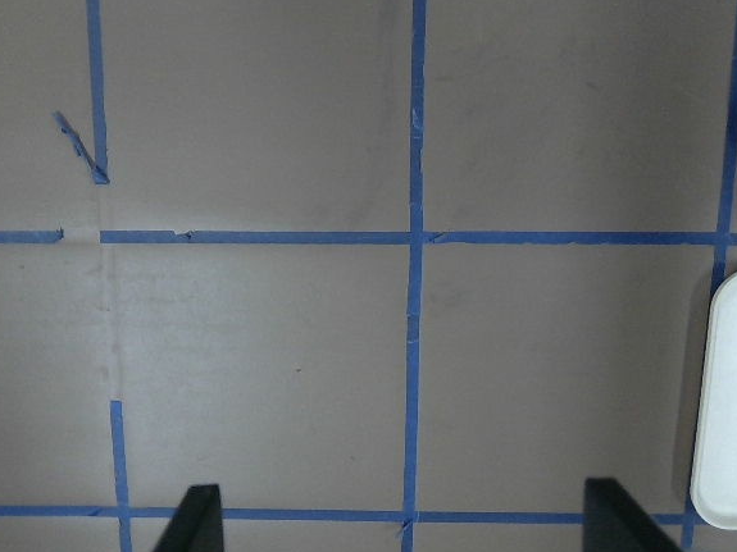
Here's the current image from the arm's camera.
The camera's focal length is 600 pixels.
depth of the spot at pixel (623, 323)
1) 32.7 cm 2) 70.9 cm 3) 48.2 cm
3) 48.2 cm

The spot at pixel (63, 115) — depth?
1) 45.3 cm 2) 24.8 cm 3) 151.2 cm 4) 82.8 cm
1) 45.3 cm

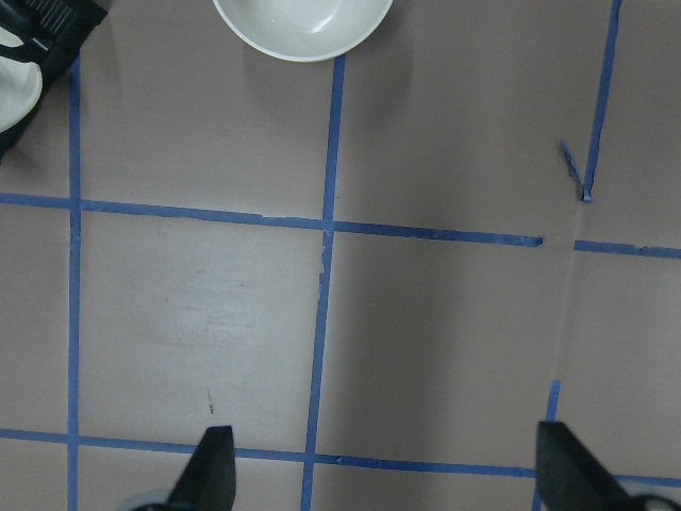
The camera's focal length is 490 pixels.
depth of the spot at pixel (28, 85)
1) 82.6 cm 2) 58.7 cm 3) 41.6 cm 4) 29.6 cm
3) 41.6 cm

The spot at pixel (197, 98) — depth?
1) 23.8 cm 2) 45.3 cm
2) 45.3 cm

